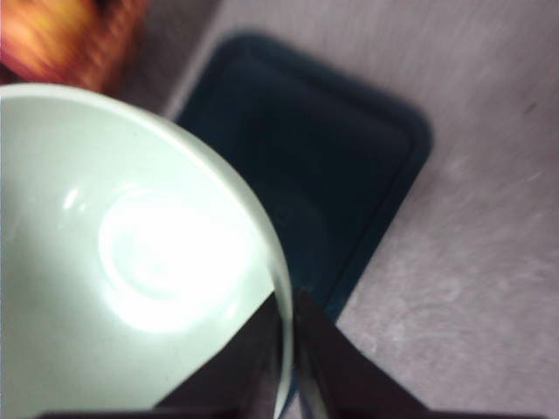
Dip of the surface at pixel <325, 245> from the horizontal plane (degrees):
1°
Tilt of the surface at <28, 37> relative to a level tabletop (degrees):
47°
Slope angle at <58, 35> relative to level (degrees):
52°
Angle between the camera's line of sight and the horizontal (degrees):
82°
